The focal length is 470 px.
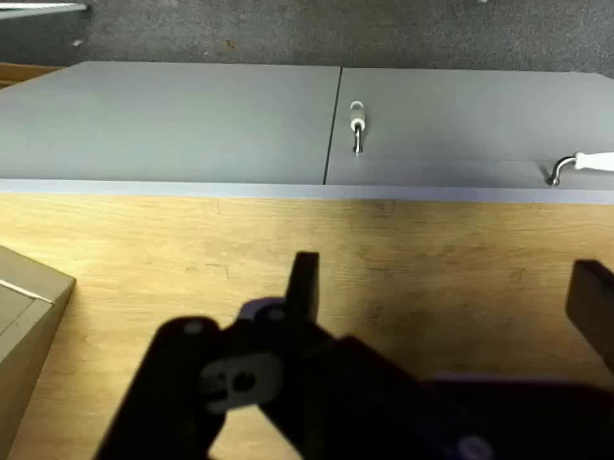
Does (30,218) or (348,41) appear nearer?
(30,218)

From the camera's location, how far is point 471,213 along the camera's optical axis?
39.7 centimetres

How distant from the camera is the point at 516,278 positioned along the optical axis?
42.2 centimetres

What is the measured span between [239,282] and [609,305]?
13.84 inches

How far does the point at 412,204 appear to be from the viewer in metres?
0.397

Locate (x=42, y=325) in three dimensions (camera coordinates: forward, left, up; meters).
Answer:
(0.417, 0.222, -0.081)

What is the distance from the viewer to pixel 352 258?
1.396 feet

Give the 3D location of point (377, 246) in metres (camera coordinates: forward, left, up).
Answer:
(0.419, -0.063, -0.015)

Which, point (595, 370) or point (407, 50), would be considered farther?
point (407, 50)

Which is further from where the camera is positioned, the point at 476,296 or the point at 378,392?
the point at 476,296

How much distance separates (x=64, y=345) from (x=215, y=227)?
0.214 meters

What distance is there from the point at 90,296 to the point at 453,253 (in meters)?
0.343

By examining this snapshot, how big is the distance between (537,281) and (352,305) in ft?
0.575

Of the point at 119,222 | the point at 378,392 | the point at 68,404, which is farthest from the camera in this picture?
the point at 68,404

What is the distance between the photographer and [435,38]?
1.154 metres

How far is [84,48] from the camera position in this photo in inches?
49.68

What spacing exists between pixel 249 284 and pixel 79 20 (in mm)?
1105

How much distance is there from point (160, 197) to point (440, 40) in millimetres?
982

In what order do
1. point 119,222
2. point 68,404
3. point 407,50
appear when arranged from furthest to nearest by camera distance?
point 407,50, point 68,404, point 119,222

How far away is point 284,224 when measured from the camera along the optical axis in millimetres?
415

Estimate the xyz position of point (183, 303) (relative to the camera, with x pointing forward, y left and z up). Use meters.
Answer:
(0.461, 0.118, -0.071)

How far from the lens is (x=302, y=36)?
1.188 m

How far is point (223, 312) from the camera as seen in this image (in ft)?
1.513
